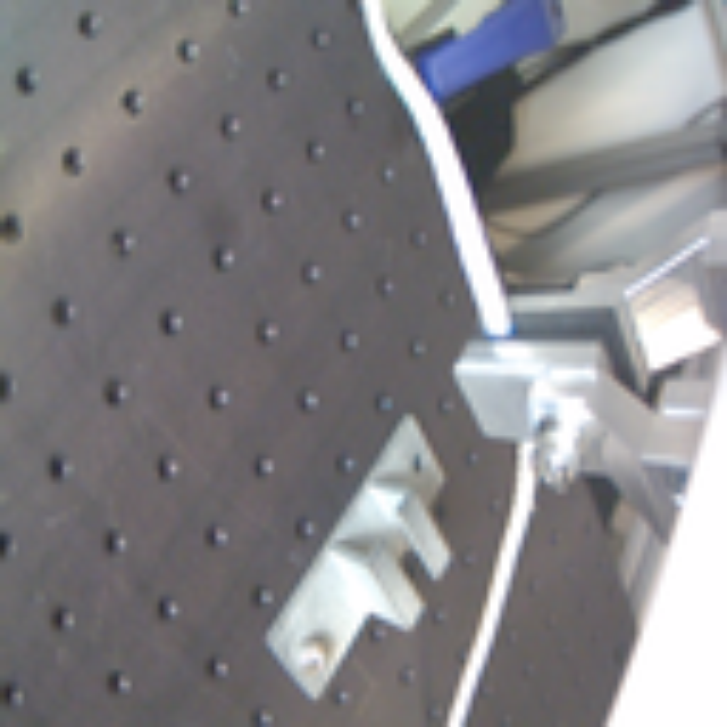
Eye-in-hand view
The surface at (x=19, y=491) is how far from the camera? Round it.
6 inches

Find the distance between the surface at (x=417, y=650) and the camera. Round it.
10 inches

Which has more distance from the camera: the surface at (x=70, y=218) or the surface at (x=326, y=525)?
the surface at (x=326, y=525)

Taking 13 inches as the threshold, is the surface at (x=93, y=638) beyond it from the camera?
no

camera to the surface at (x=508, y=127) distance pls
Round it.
37 inches

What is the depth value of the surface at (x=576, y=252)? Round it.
41 inches

